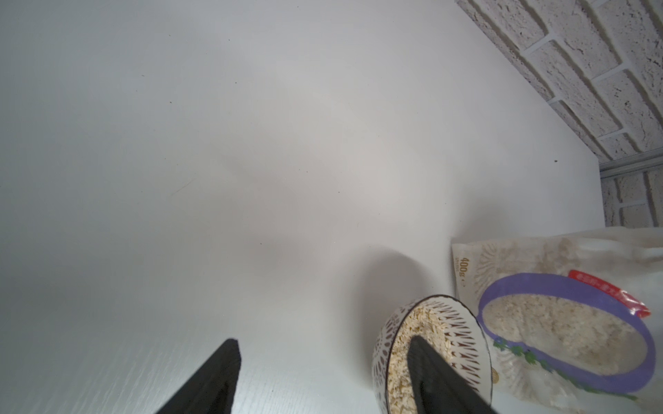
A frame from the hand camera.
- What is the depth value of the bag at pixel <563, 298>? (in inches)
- Around 7.9 in
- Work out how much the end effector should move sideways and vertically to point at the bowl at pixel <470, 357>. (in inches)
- Right by 4.9 in / down by 4.3 in
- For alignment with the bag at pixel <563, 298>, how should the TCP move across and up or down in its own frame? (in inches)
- Right by 8.1 in / down by 2.6 in
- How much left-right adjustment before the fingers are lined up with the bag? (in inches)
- Right by 8.1 in
